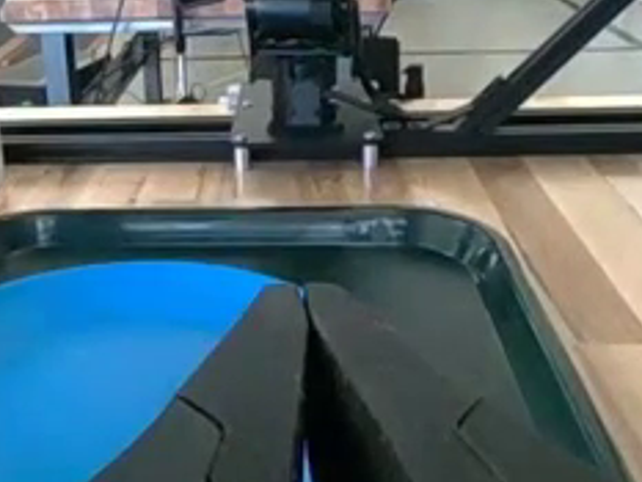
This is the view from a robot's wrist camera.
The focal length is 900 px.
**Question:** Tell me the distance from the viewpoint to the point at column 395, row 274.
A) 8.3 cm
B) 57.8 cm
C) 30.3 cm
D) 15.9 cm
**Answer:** B

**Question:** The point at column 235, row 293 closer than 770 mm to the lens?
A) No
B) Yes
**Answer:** B

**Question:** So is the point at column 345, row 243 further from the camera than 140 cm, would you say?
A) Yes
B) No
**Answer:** B

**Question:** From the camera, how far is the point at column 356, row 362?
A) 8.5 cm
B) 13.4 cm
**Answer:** A

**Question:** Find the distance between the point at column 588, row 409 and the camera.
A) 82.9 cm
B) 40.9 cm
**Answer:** B

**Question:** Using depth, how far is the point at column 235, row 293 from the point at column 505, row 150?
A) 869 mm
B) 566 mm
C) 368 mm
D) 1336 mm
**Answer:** C

